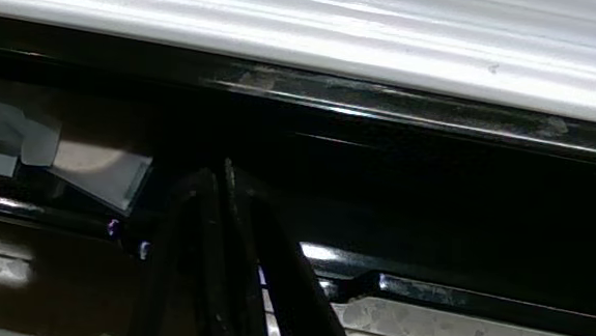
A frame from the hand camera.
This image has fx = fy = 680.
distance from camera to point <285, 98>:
114 mm.
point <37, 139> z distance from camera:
142 mm.
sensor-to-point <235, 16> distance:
118 mm.
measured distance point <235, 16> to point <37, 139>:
55 mm.
